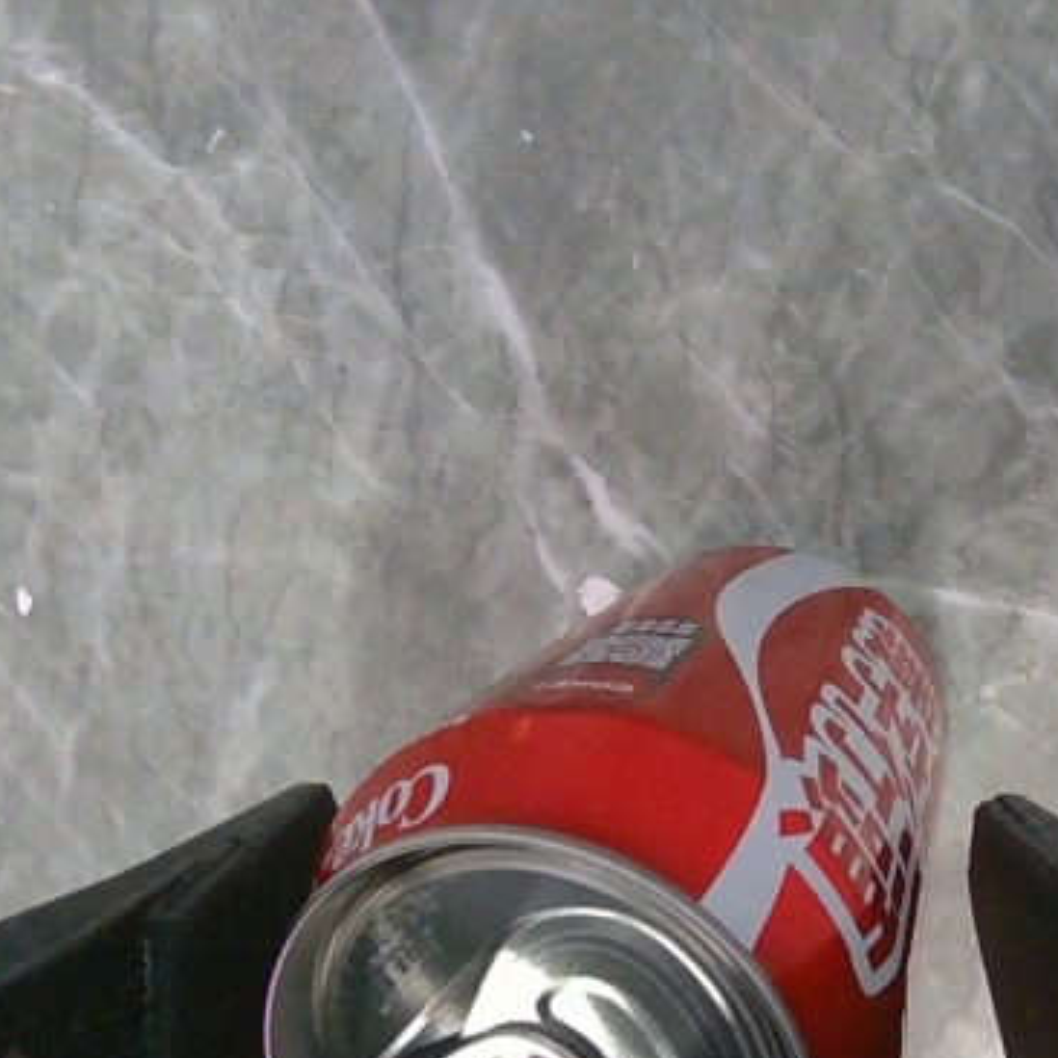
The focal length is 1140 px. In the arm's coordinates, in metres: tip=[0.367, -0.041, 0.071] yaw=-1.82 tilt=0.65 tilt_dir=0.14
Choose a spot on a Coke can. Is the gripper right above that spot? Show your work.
Coke can: at (585, 1001)
Going straight down, the gripper lands at: (677, 805)
Offset right in the image ≈ 0.007 m (measured parallel to the ground, though from here the point appears left of the landing spot)
Offset up in the image ≈ 0.002 m
Image right, in the arm's axes = (cos(yaw), sin(yaw)) = (cos(-1.82), sin(-1.82)) = (-0.247, -0.969)
Image up, in the arm's axes = (-sin(yaw), cos(yaw)) = (0.969, -0.247)
Move = offset right × image right + offset up × image up = 0.007 × (-0.247, -0.969) + 0.002 × (0.969, -0.247) = (0.000, -0.007) m
New position = tip + move = (0.367, -0.041) + (0.000, -0.007) = (0.367, -0.048) m
Length of the move = √(0.000² + (-0.007)²) = 0.007 m
Lined up (within 0.02 m)? 0.007 < 0.02, so yes
